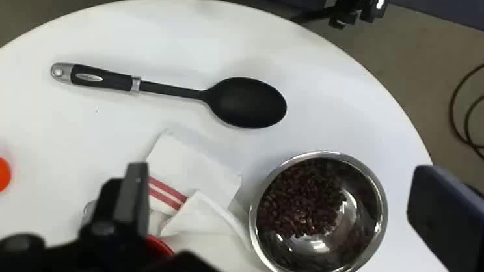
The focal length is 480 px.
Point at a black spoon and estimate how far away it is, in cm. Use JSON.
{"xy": [243, 99], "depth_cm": 68.7}
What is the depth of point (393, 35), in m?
1.433
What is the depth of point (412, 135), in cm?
73.0
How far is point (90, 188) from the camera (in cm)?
72.9
